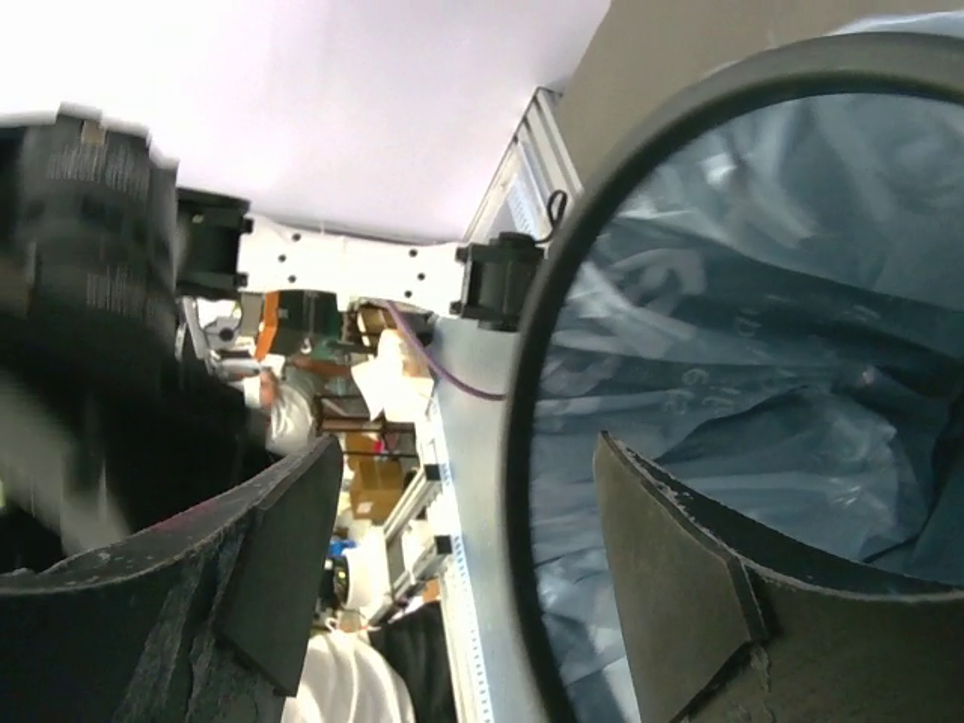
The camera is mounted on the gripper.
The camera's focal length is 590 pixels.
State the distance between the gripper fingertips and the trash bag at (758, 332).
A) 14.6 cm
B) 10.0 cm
A) 14.6 cm
